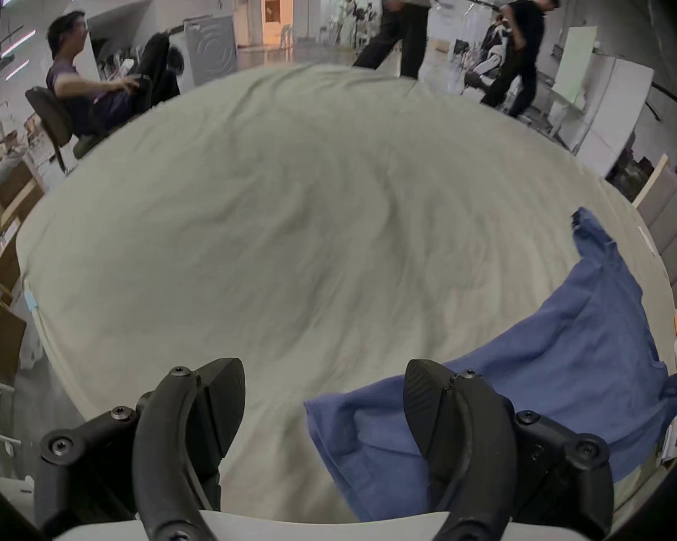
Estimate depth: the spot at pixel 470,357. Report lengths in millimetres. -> I'd estimate 171 mm.
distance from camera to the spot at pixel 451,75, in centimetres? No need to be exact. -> 327 cm.
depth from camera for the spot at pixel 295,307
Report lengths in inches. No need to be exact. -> The camera is 7 in from the spot at pixel 295,307.
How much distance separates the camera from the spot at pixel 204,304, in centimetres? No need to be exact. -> 18 cm, roughly.
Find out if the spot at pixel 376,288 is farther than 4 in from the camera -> Yes
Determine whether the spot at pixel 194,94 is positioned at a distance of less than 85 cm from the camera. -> Yes
